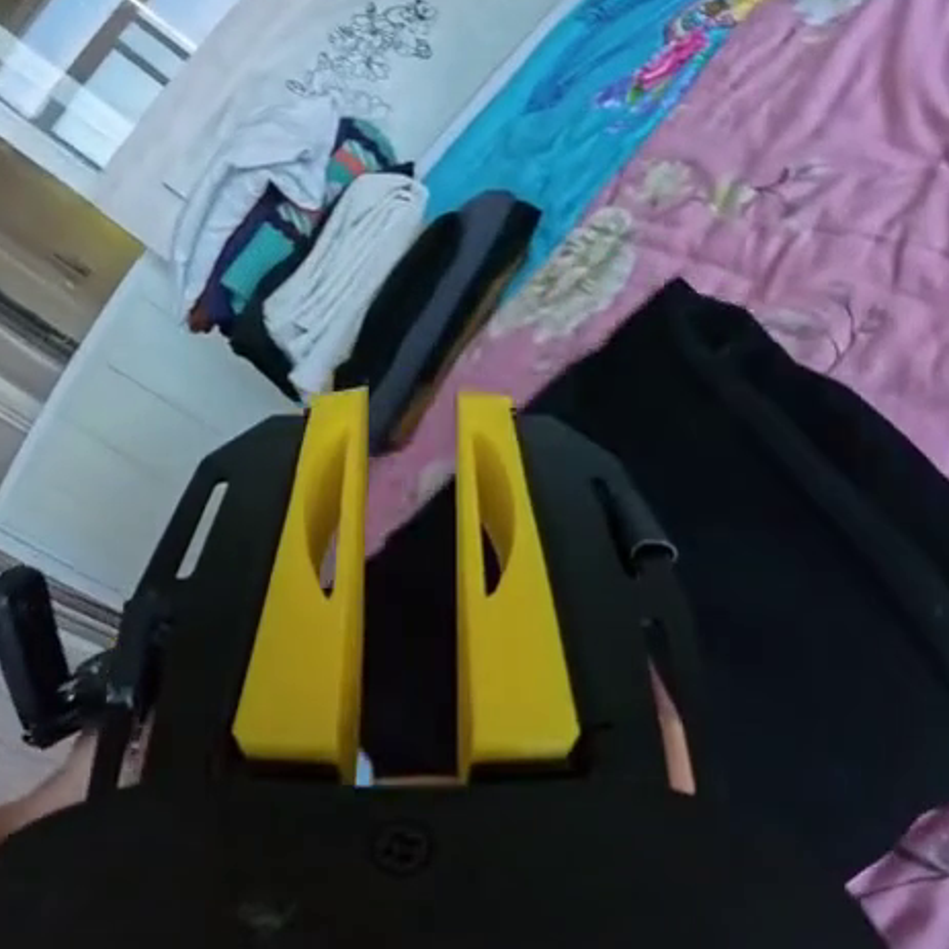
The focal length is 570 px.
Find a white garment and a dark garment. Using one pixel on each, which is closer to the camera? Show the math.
White garment: pixel (316, 310), depth ≈ 78.3 cm
Dark garment: pixel (870, 644), depth ≈ 22.0 cm
Depths: 22.0 < 78.3
Closer: dark garment
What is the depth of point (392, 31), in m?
1.079
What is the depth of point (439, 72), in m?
1.128
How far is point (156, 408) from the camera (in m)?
1.426
